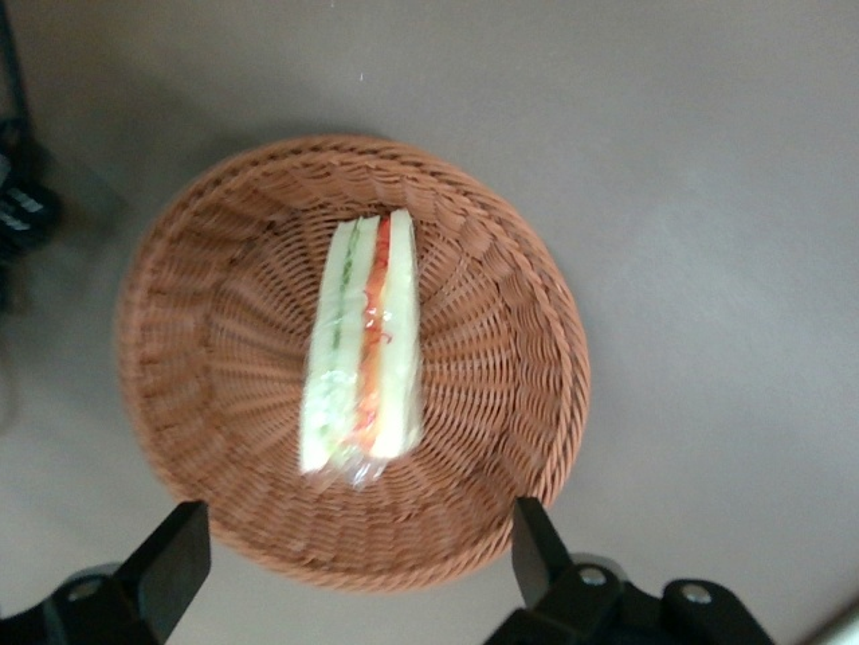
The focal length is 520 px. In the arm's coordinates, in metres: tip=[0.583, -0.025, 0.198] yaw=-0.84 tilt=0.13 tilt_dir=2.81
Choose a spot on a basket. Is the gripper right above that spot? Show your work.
Basket: pixel (537, 289)
Spot straight below the gripper: (444, 347)
Offset right in the picture ≈ 0.055 m
Offset up in the picture ≈ 0.045 m
Picture right, in the arm's axes = (cos(yaw), sin(yaw)) = (cos(-0.84), sin(-0.84)) = (0.667, -0.745)
Picture up, in the arm's axes = (-sin(yaw), cos(yaw)) = (0.745, 0.667)
Move = offset right × picture right + offset up × picture up = 0.055 × (0.667, -0.745) + 0.045 × (0.745, 0.667) = (0.070, -0.011) m
Goal = tip + move = (0.583, -0.025) + (0.070, -0.011) = (0.653, -0.036) m
Length of the move = √(0.070² + (-0.011)²) = 0.071 m
Lined up (within 0.02 m)? 0.071 ≥ 0.02, so no
